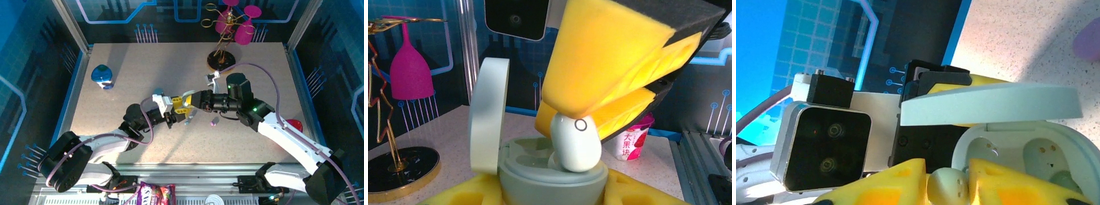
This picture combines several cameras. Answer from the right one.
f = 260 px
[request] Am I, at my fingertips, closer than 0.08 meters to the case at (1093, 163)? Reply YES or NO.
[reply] YES.
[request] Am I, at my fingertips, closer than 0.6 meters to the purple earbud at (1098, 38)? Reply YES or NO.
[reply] YES.
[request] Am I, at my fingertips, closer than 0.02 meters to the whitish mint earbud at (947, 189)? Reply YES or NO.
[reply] YES.
